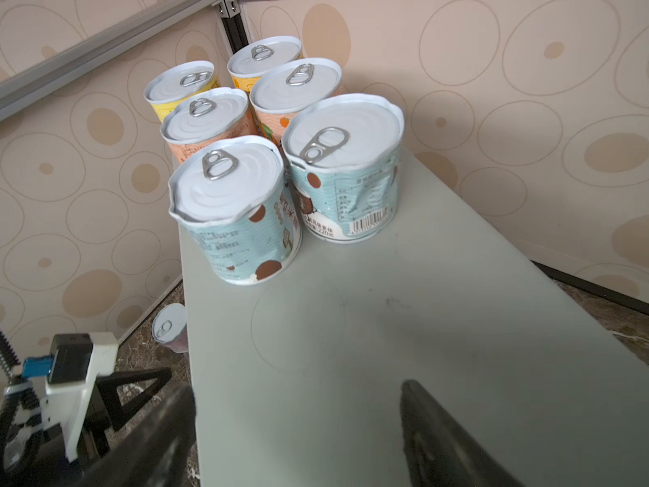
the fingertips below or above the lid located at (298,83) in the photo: Below.
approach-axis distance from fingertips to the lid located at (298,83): 18.4 cm.
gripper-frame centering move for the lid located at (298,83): 0.4 cm right, then 9.4 cm up.
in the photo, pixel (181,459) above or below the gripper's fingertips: Below.
